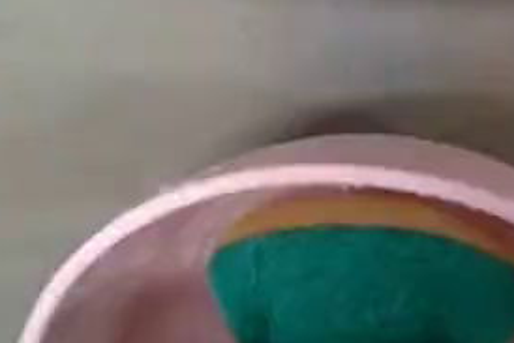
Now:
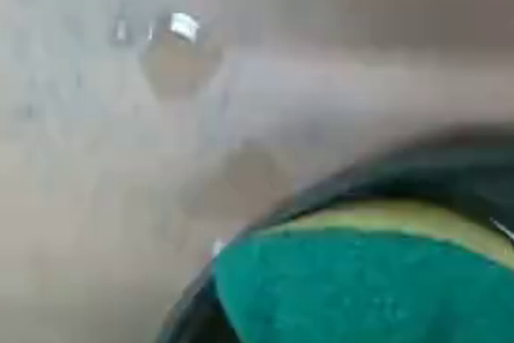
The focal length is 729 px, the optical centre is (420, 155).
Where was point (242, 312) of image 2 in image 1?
moved
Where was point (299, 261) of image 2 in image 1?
moved
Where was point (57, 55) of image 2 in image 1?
out of view
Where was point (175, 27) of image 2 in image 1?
out of view
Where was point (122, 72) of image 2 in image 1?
out of view
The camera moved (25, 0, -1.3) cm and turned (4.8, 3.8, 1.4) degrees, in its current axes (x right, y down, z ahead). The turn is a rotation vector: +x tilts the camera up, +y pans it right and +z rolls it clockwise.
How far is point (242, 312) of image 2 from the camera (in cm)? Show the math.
Match in image 1: it moved, so can't triangulate
Depth ≈ 12.7 cm
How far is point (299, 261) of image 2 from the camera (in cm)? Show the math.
Match in image 1: it moved, so can't triangulate
Depth ≈ 12.5 cm
